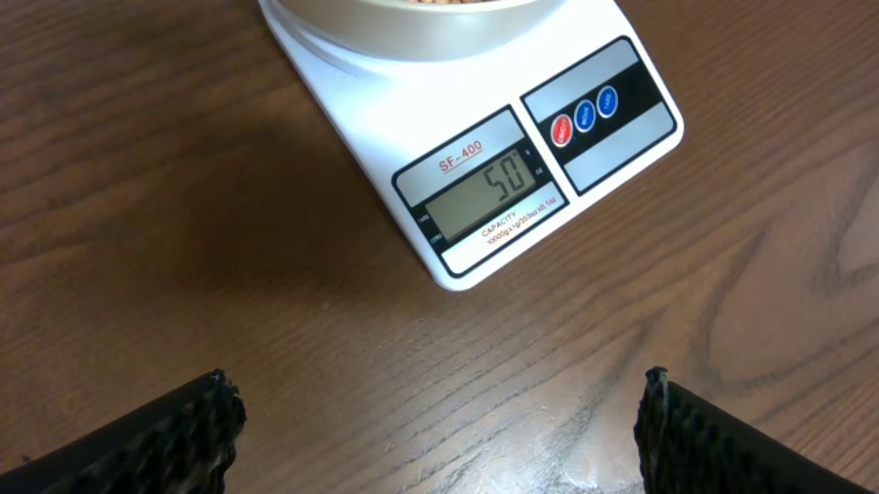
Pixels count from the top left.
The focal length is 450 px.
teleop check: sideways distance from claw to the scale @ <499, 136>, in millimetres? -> With respect to the gripper tips, the lateral displacement of the scale @ <499, 136> is 27mm right.
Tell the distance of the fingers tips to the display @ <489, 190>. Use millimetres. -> Measured at the fingertips, my distance to the display @ <489, 190> is 128mm.
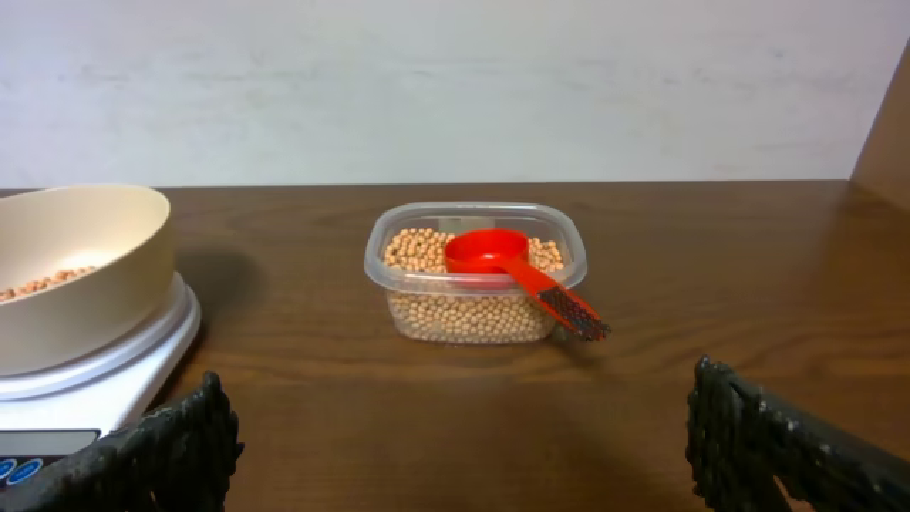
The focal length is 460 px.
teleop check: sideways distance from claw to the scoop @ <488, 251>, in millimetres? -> With respect to the gripper tips, the lateral displacement of the scoop @ <488, 251> is 27mm right.
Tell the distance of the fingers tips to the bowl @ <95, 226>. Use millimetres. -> Measured at the fingertips, my distance to the bowl @ <95, 226> is 393mm.
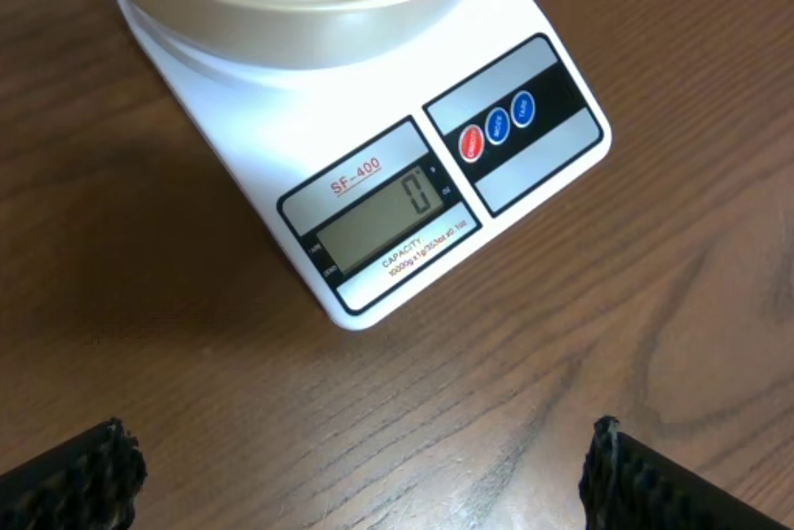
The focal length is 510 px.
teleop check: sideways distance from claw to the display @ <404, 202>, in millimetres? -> With respect to the gripper tips, the lateral displacement of the display @ <404, 202> is 16mm right.
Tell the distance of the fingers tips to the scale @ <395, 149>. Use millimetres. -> Measured at the fingertips, my distance to the scale @ <395, 149> is 140mm.
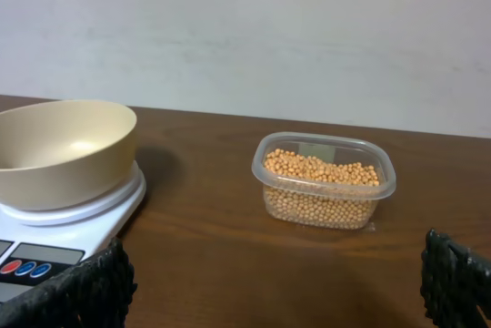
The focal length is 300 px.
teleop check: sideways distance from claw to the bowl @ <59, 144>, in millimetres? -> With respect to the gripper tips, the lateral displacement of the bowl @ <59, 144> is 270mm left.
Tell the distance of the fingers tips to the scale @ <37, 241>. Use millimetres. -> Measured at the fingertips, my distance to the scale @ <37, 241> is 293mm.
